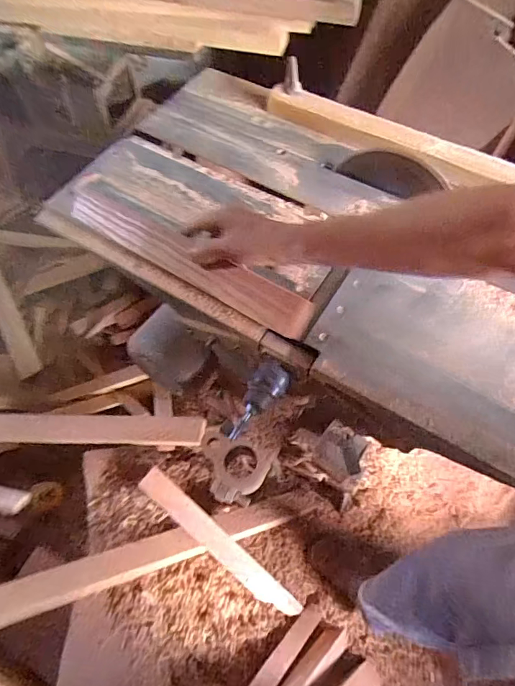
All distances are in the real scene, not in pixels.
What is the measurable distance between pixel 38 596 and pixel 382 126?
104.1 cm

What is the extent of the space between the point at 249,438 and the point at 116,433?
1.164 ft

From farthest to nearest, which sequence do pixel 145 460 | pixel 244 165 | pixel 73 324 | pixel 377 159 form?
1. pixel 73 324
2. pixel 145 460
3. pixel 244 165
4. pixel 377 159

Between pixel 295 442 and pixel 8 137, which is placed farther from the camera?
pixel 8 137

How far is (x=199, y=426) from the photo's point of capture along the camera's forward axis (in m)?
0.94

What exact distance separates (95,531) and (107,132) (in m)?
1.20

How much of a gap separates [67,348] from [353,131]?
42.57 inches

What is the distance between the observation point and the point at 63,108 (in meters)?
1.36

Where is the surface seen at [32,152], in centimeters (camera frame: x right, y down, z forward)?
(-79.5, -67.3, 153.6)

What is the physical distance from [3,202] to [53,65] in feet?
2.57

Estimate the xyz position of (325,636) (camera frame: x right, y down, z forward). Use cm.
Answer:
(15.3, 66.1, 98.0)

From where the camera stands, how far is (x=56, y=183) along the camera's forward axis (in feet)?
5.34

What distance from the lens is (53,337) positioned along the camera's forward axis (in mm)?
1431

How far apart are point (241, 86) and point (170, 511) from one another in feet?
2.90

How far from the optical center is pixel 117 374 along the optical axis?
1279 millimetres

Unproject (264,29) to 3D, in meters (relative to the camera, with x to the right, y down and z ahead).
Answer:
(0.016, -0.751, 1.039)

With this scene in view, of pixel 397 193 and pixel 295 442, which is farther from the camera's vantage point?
pixel 295 442

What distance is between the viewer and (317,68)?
1176mm

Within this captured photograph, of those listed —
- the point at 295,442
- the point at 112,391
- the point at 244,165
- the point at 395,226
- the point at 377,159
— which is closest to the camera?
the point at 395,226

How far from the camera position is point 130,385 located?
123.7cm

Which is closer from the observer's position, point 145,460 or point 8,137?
point 145,460

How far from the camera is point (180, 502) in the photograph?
90.7cm

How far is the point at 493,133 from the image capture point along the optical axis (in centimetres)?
102.4
